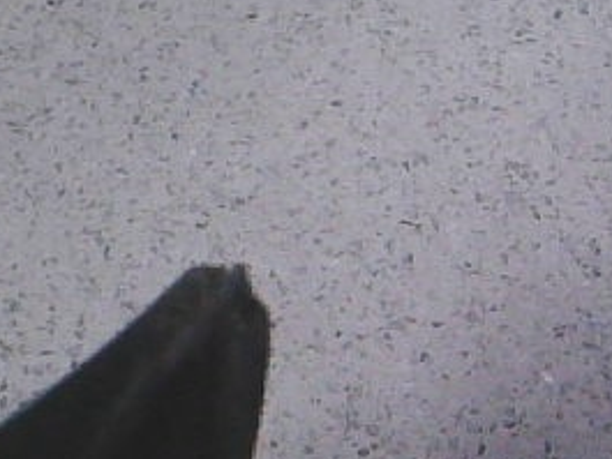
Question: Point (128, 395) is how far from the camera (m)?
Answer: I'd say 0.094 meters.

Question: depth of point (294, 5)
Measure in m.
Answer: 0.333 meters, roughly.

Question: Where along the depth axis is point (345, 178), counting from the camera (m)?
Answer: It's about 0.308 meters away.

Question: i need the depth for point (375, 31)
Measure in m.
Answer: About 0.325 meters from the camera.

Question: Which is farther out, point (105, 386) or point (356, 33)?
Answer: Point (356, 33) is further.

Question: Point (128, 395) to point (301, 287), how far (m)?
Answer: Looks like 0.203 meters.

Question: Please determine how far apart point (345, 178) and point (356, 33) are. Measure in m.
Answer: Best guess: 0.047 meters.

